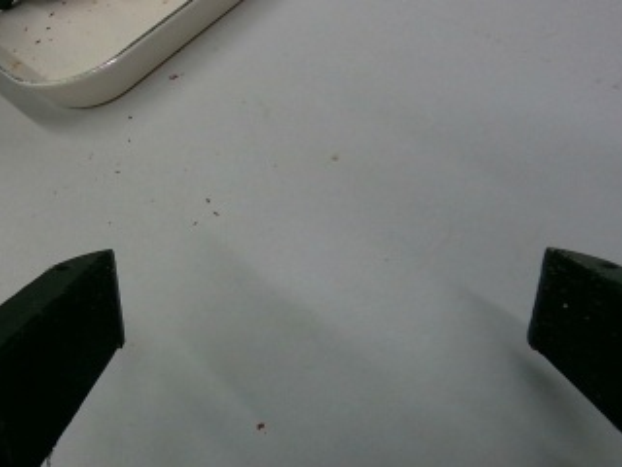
1. camera to point 234,279 distance pls
Round it.
5 in
2. What depth would a depth sensor at the camera report for point 607,156? Round it.
5 in
3. Please tell me the depth of point 302,308 as seen from the camera. Round it.
5 in
